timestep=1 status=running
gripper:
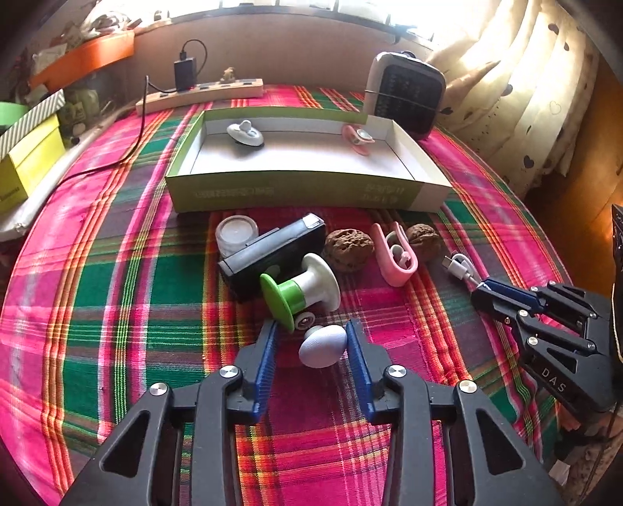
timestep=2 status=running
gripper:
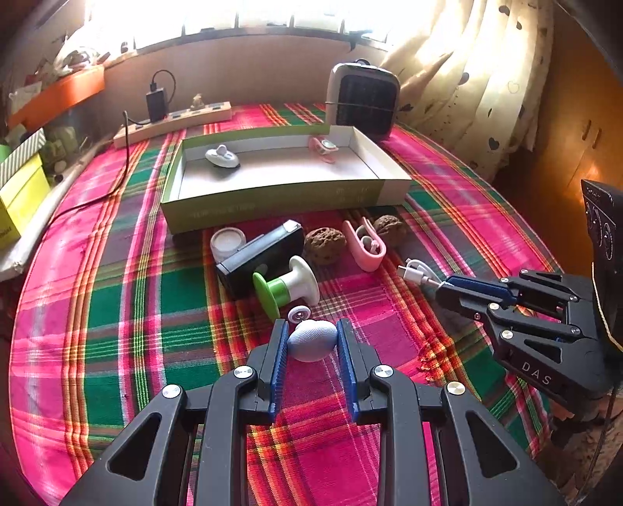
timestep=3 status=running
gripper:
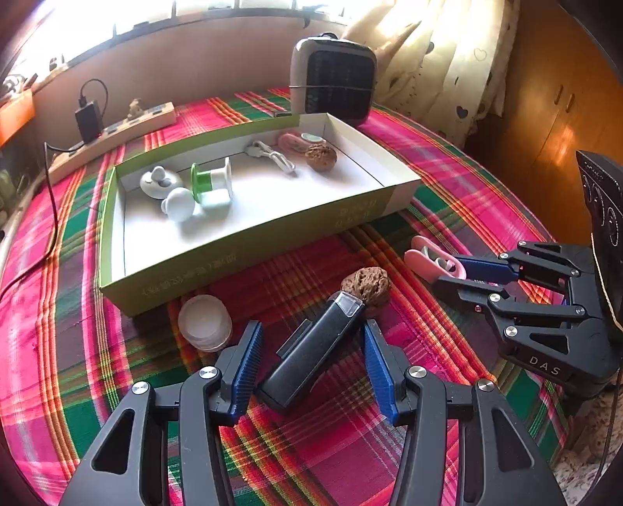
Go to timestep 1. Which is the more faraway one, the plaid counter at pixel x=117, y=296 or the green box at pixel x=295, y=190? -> the green box
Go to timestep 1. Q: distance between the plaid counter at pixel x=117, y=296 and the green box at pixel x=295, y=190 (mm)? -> approx. 148 millimetres
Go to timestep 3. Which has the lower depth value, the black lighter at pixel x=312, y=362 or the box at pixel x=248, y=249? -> the black lighter
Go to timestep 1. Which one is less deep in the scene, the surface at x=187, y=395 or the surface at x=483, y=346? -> the surface at x=187, y=395
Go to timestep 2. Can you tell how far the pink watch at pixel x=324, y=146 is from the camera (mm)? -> approx. 278 millimetres
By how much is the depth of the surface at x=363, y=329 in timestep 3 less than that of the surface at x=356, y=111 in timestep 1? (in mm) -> 259 millimetres
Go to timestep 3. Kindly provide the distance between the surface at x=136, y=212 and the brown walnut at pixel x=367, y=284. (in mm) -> approx. 193 millimetres
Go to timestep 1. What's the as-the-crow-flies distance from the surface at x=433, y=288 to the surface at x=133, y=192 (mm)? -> approx. 274 millimetres
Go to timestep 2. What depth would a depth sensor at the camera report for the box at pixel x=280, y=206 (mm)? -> approx. 203 millimetres
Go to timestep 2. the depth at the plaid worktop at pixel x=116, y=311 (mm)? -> approx. 135 millimetres
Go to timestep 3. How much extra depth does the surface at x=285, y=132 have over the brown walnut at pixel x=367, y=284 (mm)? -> approx. 107 millimetres
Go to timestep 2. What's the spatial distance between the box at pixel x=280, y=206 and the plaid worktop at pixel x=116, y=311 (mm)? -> approx. 164 millimetres
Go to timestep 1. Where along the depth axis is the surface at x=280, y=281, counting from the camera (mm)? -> approx. 137 millimetres
